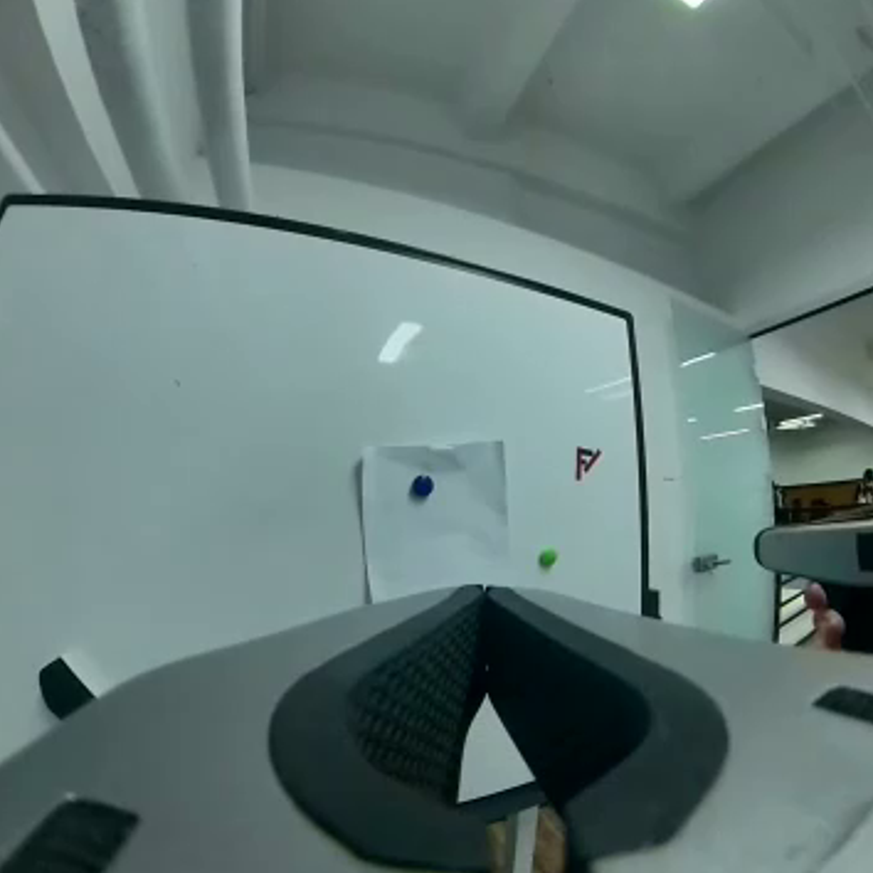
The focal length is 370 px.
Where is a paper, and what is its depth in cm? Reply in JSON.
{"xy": [432, 524], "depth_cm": 50.1}
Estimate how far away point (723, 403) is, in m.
2.022
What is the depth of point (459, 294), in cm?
59.7
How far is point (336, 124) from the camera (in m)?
1.455
